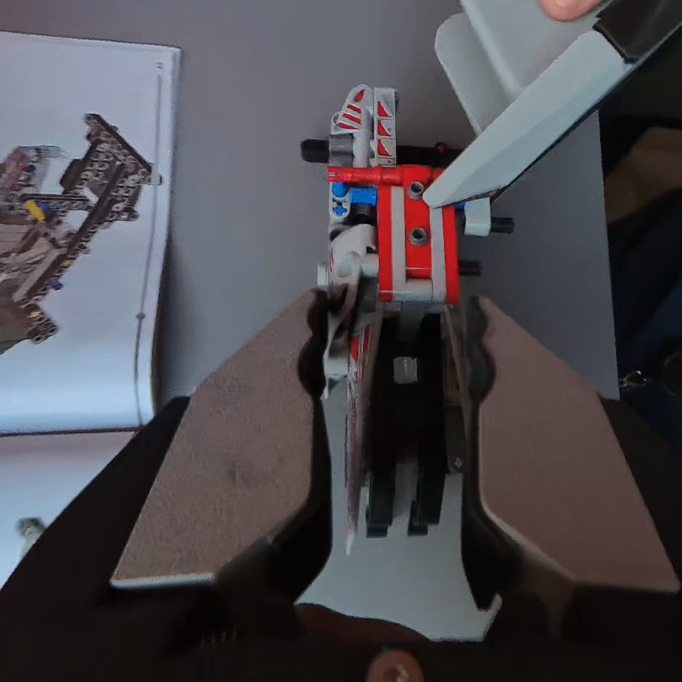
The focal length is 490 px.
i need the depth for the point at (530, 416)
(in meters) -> 0.085 meters
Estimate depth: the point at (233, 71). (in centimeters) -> 26.4 centimeters
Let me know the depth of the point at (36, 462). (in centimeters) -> 19.7 centimeters
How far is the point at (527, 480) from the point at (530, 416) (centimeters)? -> 1.5 centimeters
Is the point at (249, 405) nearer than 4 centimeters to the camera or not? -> no
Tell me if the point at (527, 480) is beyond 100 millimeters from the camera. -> no
